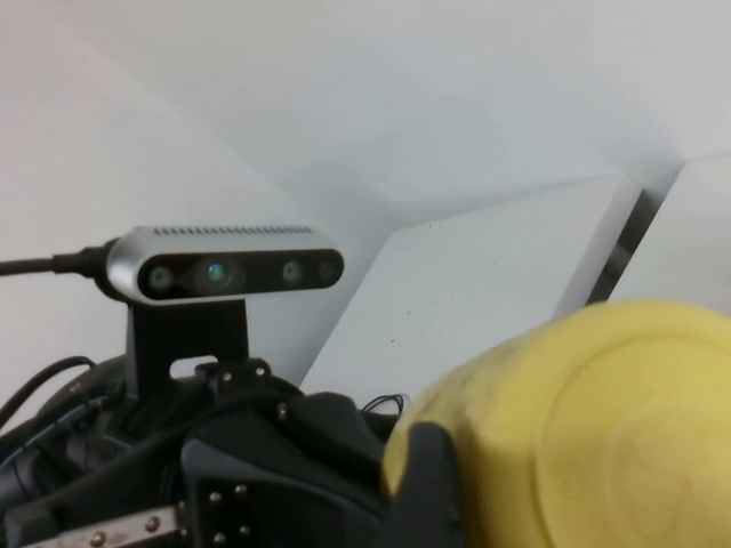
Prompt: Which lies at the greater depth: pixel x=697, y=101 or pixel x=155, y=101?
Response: The more distant is pixel x=155, y=101.

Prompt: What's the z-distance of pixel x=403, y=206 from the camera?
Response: 1.240 m from the camera.

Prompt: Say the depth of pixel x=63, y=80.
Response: Roughly 1.131 m.

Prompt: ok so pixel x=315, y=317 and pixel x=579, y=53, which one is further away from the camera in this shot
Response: That would be pixel x=315, y=317.

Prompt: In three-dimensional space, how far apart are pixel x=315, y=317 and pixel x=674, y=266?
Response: 0.844 m or so.

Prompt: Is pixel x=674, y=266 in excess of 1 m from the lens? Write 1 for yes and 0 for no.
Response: 0

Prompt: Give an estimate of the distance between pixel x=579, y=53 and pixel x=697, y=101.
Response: Around 0.119 m.

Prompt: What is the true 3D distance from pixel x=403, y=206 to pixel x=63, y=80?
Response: roughly 0.598 m

